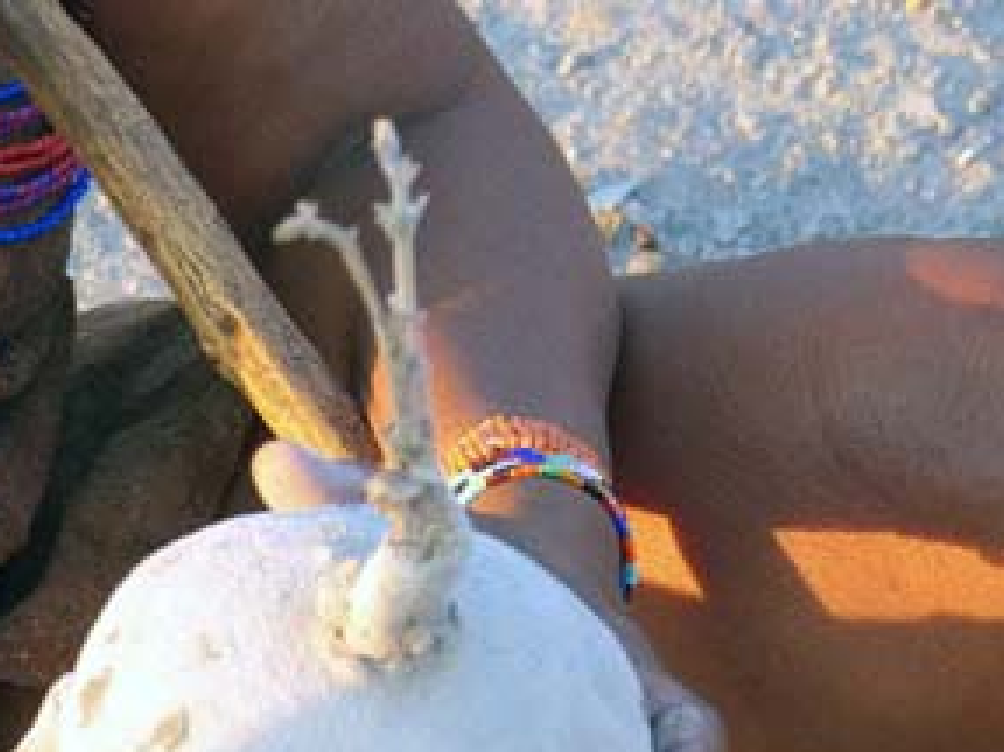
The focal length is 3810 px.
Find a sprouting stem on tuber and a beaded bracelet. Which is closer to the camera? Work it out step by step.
Sprouting stem on tuber: at (414, 463), depth ≈ 70.7 cm
Beaded bracelet: at (536, 463), depth ≈ 93.4 cm
Comparison: 70.7 < 93.4
Answer: sprouting stem on tuber
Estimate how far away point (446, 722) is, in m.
0.76
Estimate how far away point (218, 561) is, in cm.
77.8
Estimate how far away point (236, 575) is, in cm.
77.2
